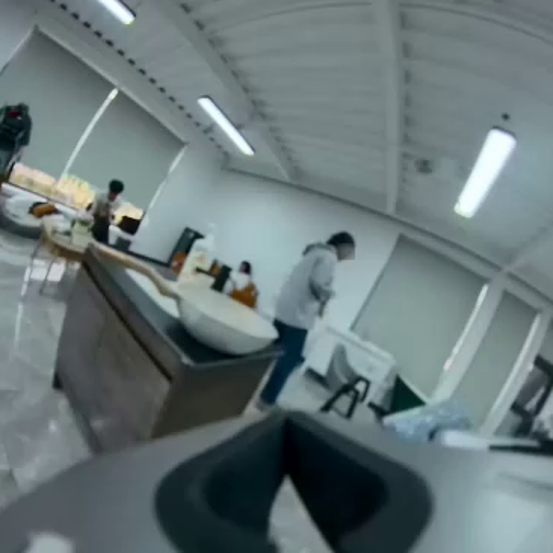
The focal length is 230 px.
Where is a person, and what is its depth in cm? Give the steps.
Position in the image: (302, 305)
Endpoints: (276, 308), (312, 325)
Size in pixels = √((312 − 276)² + (325 − 308)²) = 40 px
Actual size ≈ 31.6 cm
Depth = focal length × actual size / size in pixels = 230 × 31.6 / 40 = 181.7 cm
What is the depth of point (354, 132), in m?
2.13
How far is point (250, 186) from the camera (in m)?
4.20
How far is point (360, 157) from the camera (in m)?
2.54
